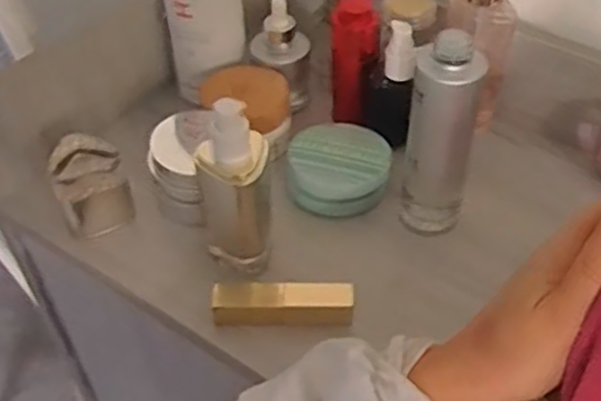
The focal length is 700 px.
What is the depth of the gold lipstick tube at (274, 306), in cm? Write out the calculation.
Edges: (211, 303), (354, 303)
Real size ≈ 8.8 cm
Size in the image = 354 - 211 = 143 px
Distance from the camera = focal length · real size / size in the image = 700 · 8.8 / 143 = 43.1 cm
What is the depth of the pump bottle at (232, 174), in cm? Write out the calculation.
Edges: (229, 97), (235, 269)
Real size ≈ 10.4 cm
Size in the image = √((235 - 229)² + (269 - 97)²) = 172 px
Distance from the camera = focal length · real size / size in the image = 700 · 10.4 / 172 = 42.3 cm
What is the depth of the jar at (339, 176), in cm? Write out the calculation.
Edges: (286, 171), (390, 171)
Real size ≈ 7.6 cm
Size in the image = 390 - 286 = 104 px
Distance from the camera = focal length · real size / size in the image = 700 · 7.6 / 104 = 51.2 cm
